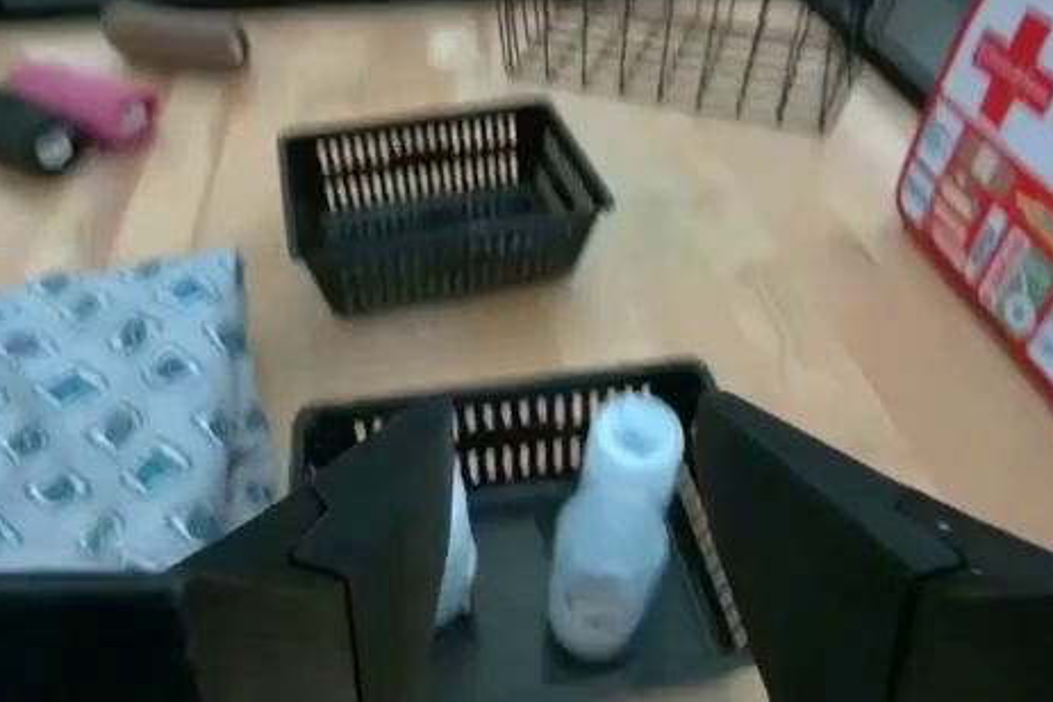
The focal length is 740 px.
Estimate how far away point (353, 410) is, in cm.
26.2
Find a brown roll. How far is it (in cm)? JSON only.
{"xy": [167, 39], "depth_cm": 55.8}
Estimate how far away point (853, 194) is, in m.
0.458
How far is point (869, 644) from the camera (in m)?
0.064
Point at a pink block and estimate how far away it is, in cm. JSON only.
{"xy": [105, 103], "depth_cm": 47.8}
